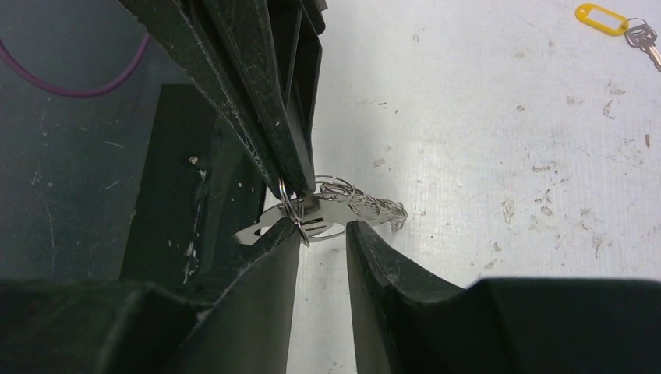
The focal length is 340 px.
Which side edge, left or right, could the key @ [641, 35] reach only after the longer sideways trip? left
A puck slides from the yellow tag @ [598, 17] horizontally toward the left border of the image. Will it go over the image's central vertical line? yes
